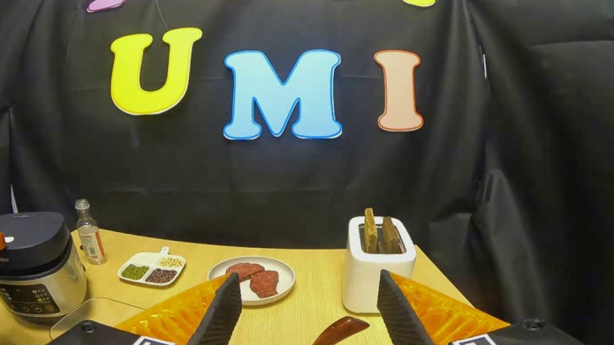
the small bottle at 90,233 camera distance: 0.554 m
camera range to the spot at pixel 109,223: 0.841 m
camera proximity the spot at pixel 192,262 vs the spot at pixel 284,217: the spot at pixel 192,262
the spot at pixel 284,261 depth value: 0.720 m
distance from camera to the spot at pixel 461,135: 0.919 m
the small bottle at 90,233 ↔ the spot at pixel 284,217 distance: 0.607 m
measured depth of the spot at pixel 252,277: 0.617 m
depth reading for the spot at pixel 321,65: 0.852 m
